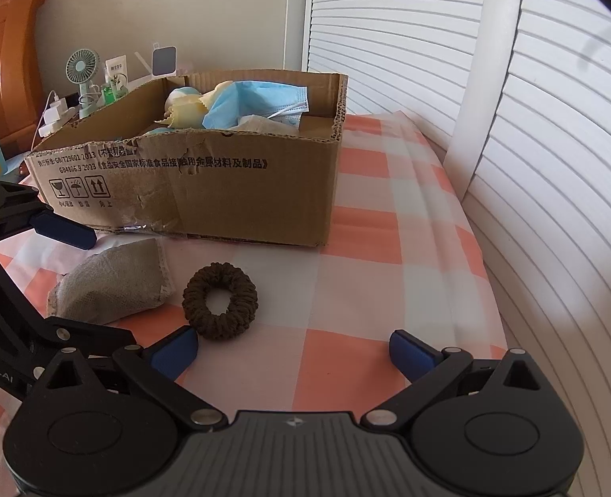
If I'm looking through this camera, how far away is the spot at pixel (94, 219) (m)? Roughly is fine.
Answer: ~0.19 metres
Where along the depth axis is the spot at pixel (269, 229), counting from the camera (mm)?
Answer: ~184 millimetres
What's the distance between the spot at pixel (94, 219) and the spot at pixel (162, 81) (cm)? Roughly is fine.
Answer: ~25 centimetres
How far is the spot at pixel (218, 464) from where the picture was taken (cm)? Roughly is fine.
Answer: ~4 centimetres
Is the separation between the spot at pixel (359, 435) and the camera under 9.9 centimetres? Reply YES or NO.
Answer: YES
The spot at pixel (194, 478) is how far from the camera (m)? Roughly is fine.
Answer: ~0.04 metres
